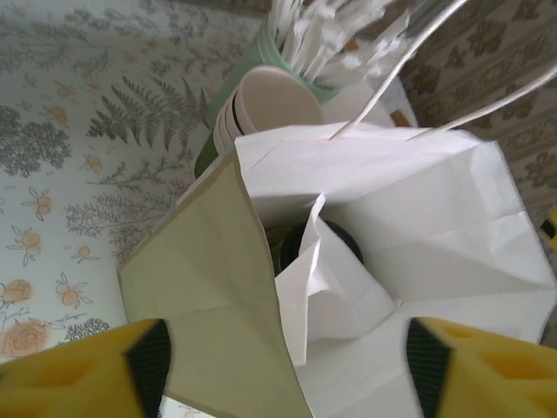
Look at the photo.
Question: Determine whether pixel (180, 21) is positioned at a distance of less than 27 cm from the camera.
[A] Yes
[B] No
Answer: [B] No

Question: From this vantage point, how far off is pixel (162, 232)?
[A] 15.2 cm
[B] 42.6 cm
[C] 21.4 cm
[D] 30.2 cm
Answer: [C] 21.4 cm

Question: Check which of pixel (496, 158) and pixel (154, 53) is farther from the camera.
[A] pixel (154, 53)
[B] pixel (496, 158)
Answer: [A] pixel (154, 53)

Question: how about pixel (50, 273), is it farther than 20 cm from the camera
[A] No
[B] Yes
Answer: [B] Yes

Question: Pixel (246, 111) — depth?
[A] 16.7 cm
[B] 10.0 cm
[C] 27.8 cm
Answer: [C] 27.8 cm

Question: Work out how far pixel (286, 73) is from the camera's viewpoint.
[A] 6.7 cm
[B] 30.9 cm
[C] 14.4 cm
[D] 66.1 cm
Answer: [B] 30.9 cm

